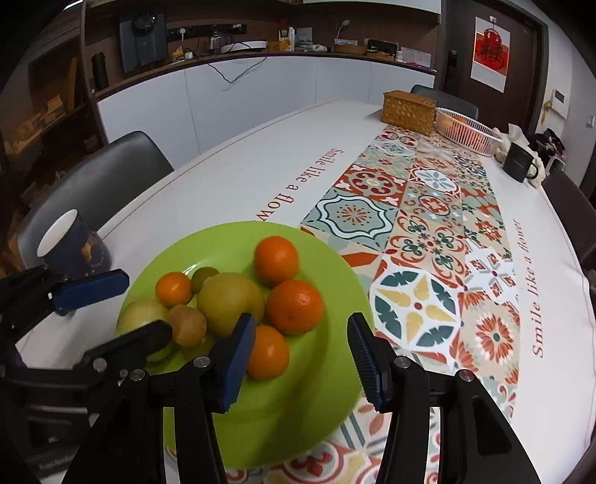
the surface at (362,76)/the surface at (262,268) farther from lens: The surface at (362,76)
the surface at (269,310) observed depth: 15 cm
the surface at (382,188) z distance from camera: 31 cm
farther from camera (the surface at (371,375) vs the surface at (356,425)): The surface at (356,425)
